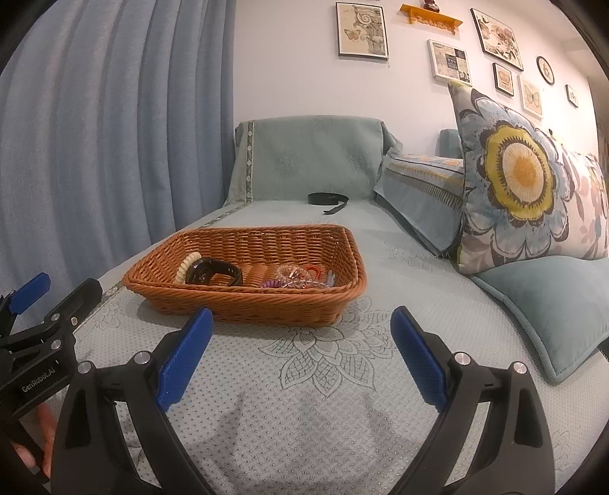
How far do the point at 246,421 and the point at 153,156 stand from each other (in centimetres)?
82.8

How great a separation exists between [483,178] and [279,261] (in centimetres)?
38.3

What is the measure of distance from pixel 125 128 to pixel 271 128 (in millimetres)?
785

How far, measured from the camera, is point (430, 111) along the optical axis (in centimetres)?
110.3

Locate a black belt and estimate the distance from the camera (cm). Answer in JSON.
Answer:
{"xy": [328, 198], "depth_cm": 103.5}

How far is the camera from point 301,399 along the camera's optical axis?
0.161 meters

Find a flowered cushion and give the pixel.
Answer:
(514,171)

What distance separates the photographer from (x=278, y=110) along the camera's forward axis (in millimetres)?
1207

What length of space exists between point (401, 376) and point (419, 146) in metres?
1.393

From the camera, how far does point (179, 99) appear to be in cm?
68.8

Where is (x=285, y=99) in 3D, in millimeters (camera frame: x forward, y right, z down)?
(1180, -107, -865)

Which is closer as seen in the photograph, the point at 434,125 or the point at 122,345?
the point at 122,345

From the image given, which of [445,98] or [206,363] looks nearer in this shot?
[206,363]

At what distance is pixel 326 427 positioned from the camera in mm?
135

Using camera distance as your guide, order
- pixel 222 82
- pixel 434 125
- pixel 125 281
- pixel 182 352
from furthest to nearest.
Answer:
pixel 434 125 > pixel 222 82 > pixel 125 281 > pixel 182 352

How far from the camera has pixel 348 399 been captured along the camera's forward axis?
16.0 centimetres

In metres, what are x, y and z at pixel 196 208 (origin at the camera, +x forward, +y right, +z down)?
(0.916, -0.453, -0.167)

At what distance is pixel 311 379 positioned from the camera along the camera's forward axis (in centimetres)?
18.2

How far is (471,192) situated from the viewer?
1.101 ft
